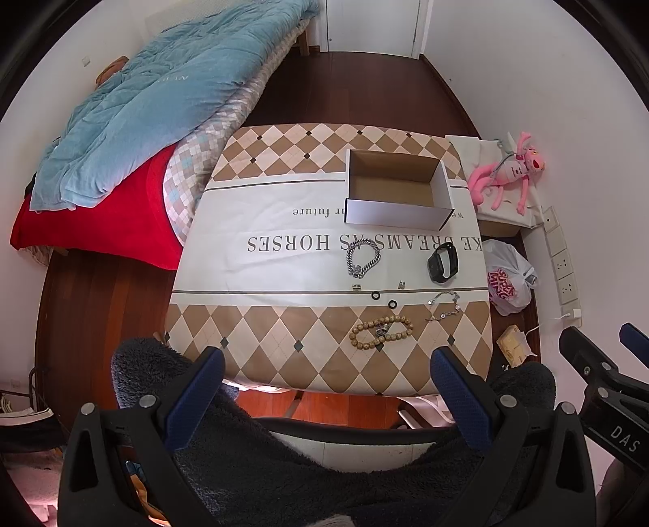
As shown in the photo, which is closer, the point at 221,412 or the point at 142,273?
the point at 221,412

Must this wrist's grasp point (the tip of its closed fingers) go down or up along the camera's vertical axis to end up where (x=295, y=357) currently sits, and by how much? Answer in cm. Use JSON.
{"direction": "down", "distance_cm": 8.7}

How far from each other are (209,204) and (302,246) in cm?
22.7

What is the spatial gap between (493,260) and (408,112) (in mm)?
1064

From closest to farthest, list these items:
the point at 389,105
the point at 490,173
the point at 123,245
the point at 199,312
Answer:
the point at 199,312
the point at 123,245
the point at 490,173
the point at 389,105

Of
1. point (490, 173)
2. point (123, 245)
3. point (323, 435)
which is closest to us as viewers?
point (323, 435)

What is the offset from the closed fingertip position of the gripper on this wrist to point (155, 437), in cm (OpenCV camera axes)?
(-4.8, 1.1, -8.4)

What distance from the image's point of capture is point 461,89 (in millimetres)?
1095

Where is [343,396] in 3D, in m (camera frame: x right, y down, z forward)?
(0.054, 0.384, 0.722)

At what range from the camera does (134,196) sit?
1.484 feet

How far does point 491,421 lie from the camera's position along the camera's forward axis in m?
0.056

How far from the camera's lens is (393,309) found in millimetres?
375

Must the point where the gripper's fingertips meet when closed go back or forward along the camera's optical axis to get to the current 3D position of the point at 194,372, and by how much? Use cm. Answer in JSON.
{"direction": "back", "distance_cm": 4.6}

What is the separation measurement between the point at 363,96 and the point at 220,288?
1.517 metres

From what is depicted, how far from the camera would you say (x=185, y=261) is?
1.360 ft

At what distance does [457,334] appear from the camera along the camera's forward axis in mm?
356

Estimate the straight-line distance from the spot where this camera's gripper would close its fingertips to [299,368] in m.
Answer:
0.243

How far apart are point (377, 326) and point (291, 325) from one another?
0.426 feet

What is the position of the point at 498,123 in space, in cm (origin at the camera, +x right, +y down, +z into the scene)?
(84.6, -75.0, 83.0)

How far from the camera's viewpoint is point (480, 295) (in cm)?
37.6

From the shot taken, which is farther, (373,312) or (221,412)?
(373,312)

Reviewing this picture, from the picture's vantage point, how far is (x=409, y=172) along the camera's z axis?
439 millimetres

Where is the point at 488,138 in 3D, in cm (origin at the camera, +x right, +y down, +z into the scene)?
(85.4, -72.5, 95.9)

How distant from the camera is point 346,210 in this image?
391mm

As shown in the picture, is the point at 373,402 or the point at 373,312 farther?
the point at 373,402

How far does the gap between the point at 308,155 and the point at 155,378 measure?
19.85 inches

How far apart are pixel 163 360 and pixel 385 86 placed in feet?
6.268
